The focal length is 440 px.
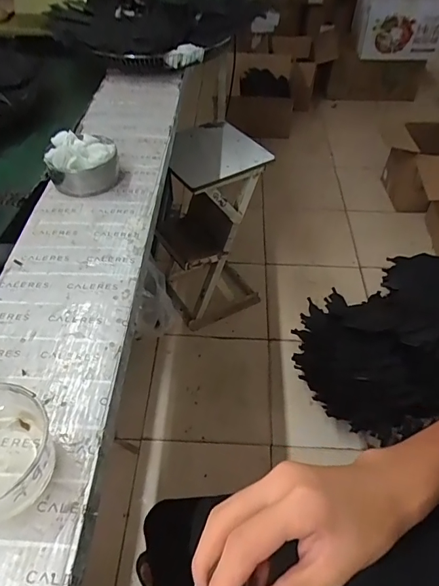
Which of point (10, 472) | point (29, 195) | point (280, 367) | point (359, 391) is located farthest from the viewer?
point (280, 367)

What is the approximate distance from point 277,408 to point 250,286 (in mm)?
585

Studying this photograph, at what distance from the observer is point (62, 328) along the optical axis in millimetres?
561

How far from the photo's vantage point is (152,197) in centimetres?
76.7

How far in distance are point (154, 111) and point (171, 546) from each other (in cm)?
103.6

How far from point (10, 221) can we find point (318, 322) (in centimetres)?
108.2

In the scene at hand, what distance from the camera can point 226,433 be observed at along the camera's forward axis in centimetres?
136.5

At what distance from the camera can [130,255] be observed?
2.158 feet

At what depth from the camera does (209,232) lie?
1.570 meters

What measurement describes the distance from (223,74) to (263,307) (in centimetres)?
86.9

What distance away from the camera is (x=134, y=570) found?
3.645 ft

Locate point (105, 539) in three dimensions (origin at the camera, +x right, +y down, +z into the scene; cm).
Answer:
(-30.1, 64.8, 114.8)

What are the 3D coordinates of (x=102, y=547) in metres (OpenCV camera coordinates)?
(-0.304, 0.661, 1.133)

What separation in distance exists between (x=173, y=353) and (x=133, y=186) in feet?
2.914

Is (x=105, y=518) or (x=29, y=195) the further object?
(x=105, y=518)

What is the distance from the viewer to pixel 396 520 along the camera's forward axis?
27.5 cm

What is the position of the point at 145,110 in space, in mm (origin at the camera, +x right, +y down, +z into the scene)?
(-171, -423, 1012)

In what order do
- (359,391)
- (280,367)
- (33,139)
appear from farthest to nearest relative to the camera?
(280,367) > (359,391) > (33,139)

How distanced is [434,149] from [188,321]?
139.7 centimetres

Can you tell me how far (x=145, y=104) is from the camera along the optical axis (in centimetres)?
101.8

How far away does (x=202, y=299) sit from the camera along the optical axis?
1.685 m

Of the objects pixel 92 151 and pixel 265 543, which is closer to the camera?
pixel 265 543
